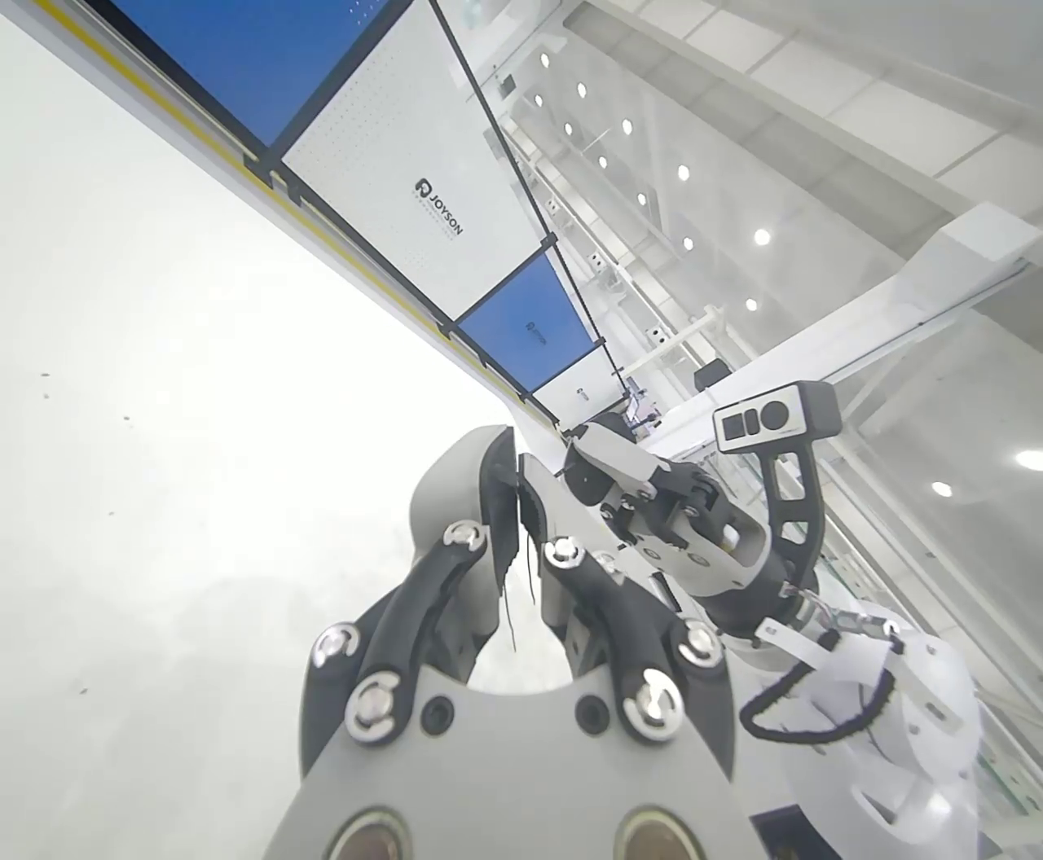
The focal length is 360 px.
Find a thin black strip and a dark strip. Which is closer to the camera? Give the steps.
Thin black strip: pixel (548, 240), depth ≈ 189.8 cm
Dark strip: pixel (378, 28), depth ≈ 120.4 cm
Compare the depths: 120.4 < 189.8
Closer: dark strip
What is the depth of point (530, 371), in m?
2.696
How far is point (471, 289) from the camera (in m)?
2.010
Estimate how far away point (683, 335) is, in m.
4.354
